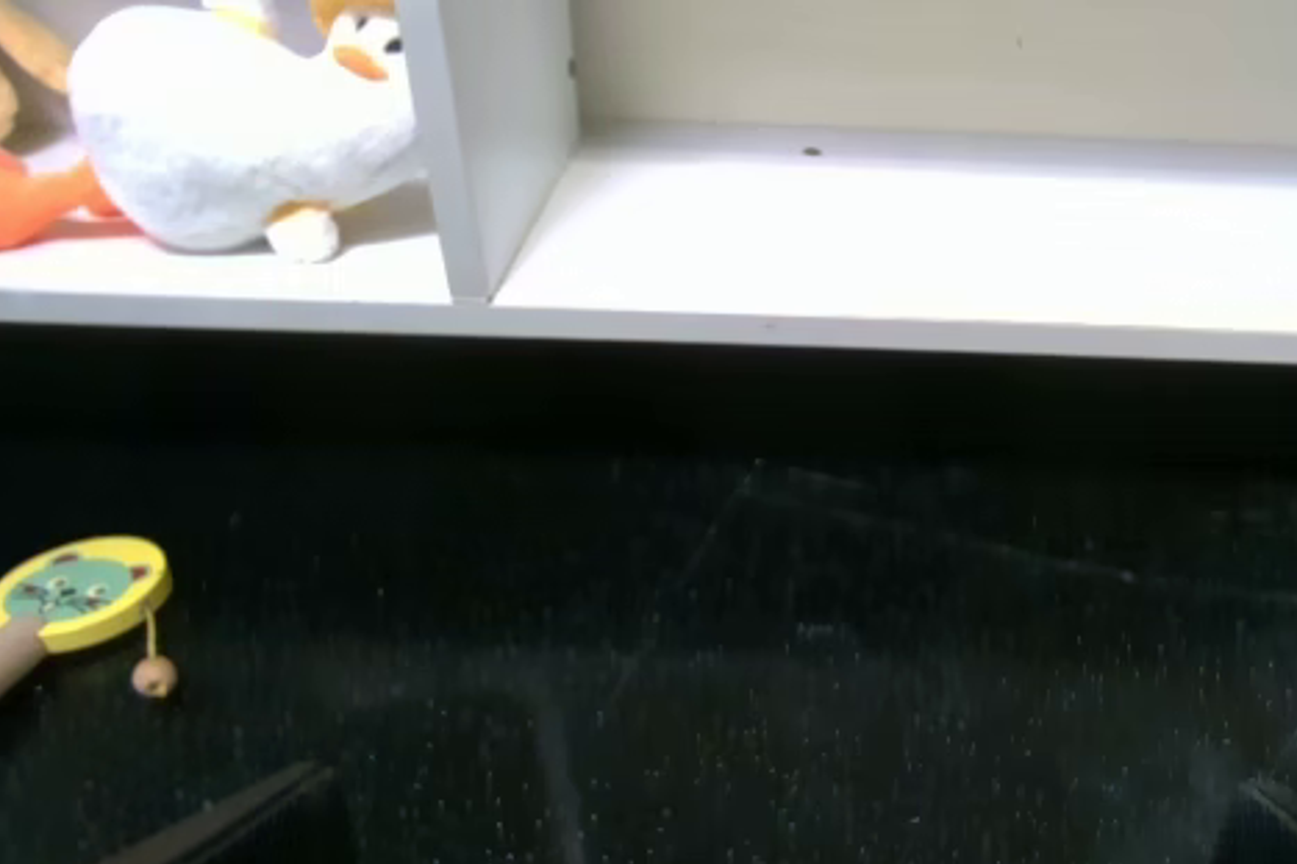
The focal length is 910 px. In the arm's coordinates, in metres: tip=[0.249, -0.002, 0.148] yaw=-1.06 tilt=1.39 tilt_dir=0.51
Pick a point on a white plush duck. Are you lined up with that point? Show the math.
White plush duck: pixel (218, 126)
Spot straight below the gripper: below the picture
Offset right in the picture ≈ -0.181 m
Offset up in the picture ≈ 0.231 m
Picture right, in the arm's axes = (cos(yaw), sin(yaw)) = (cos(-1.06), sin(-1.06)) = (0.489, -0.872)
Picture up, in the arm's axes = (-sin(yaw), cos(yaw)) = (0.872, 0.489)
Move = offset right · picture right + offset up · picture up = -0.181 · (0.489, -0.872) + 0.231 · (0.872, 0.489) = (0.113, 0.271) m
Target = tip + move = (0.249, -0.002) + (0.113, 0.271) = (0.362, 0.269) m
Distance to move = √(0.113² + 0.271²) = 0.294 m
Lined up (within 0.02 m)? 0.294 ≥ 0.02, so no
